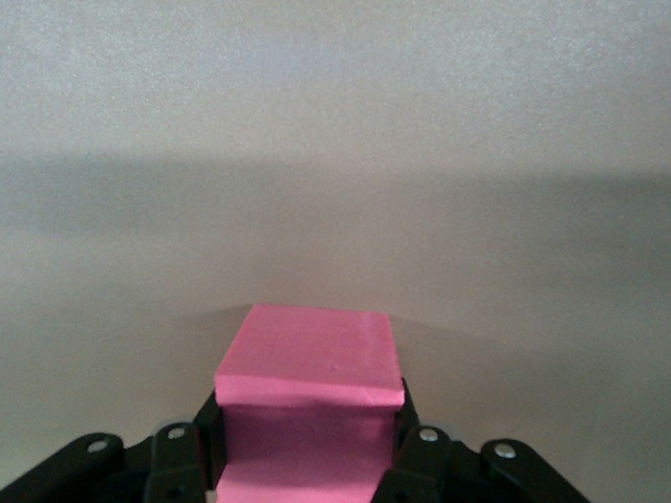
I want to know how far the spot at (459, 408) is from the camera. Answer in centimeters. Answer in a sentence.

It's roughly 19.2 cm from the lens.

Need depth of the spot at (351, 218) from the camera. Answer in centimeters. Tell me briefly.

About 16.6 cm.

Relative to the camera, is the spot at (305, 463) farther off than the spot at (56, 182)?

no

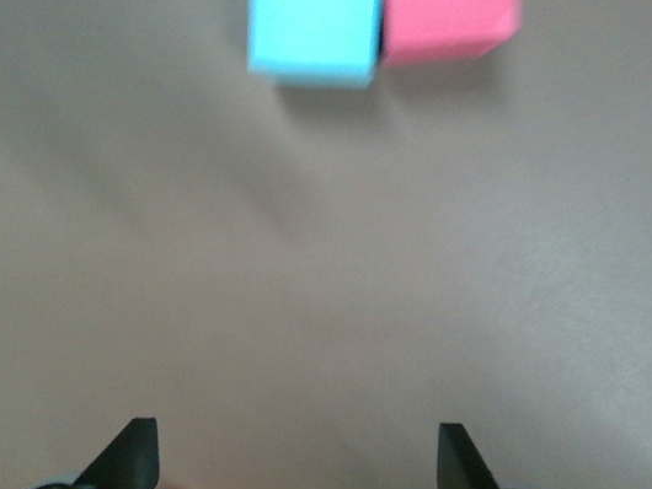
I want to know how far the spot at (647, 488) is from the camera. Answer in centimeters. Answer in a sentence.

It's roughly 33.7 cm from the lens.

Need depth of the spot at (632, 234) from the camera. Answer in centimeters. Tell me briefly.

About 30.0 cm.

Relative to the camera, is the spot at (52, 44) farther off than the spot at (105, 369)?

no

